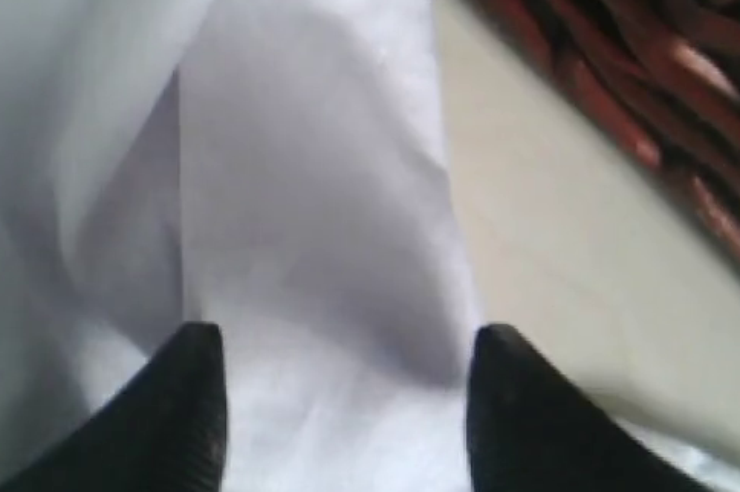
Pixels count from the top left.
Q: Could you tell me how far to the left or right the white cloth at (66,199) is from the fingers? Measure in inches. Leave out the unit. Count right as positive.
A: -1.9
Q: Give the along-axis distance from the fingertip plane to the white cloth. Measure in inches. Leave out the unit.
A: 0.7
Q: Up or down, and how much, to bring the fingers in line with the white cloth in the wrist camera picture? Measure in inches. Leave out the unit. Positive means down.
A: -0.9
